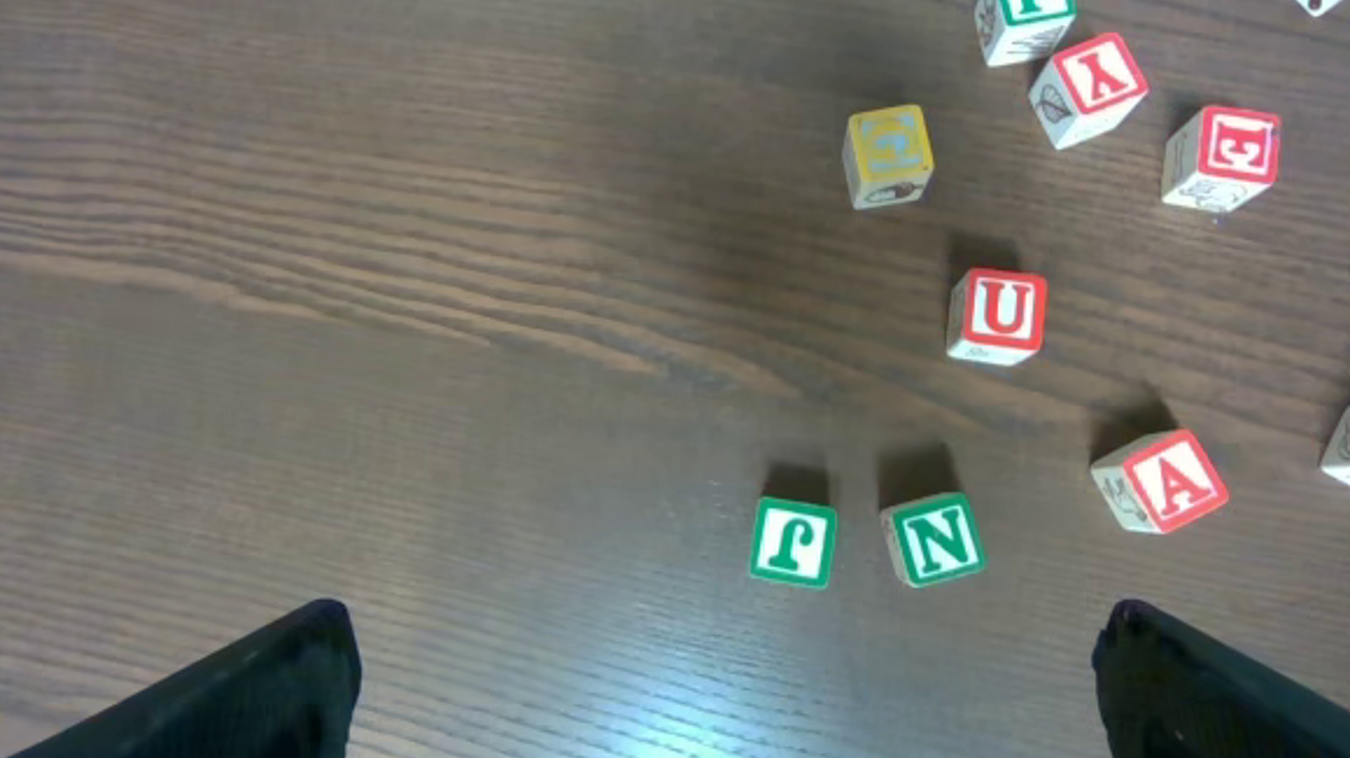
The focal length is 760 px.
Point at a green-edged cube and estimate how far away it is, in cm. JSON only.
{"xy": [793, 525], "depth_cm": 28.8}
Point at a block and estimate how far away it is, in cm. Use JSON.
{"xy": [1027, 3], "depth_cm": 31.8}
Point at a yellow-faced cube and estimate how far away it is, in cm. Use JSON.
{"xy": [887, 143], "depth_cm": 31.1}
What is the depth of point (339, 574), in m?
0.327
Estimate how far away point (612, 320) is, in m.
0.337
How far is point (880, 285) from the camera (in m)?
0.332
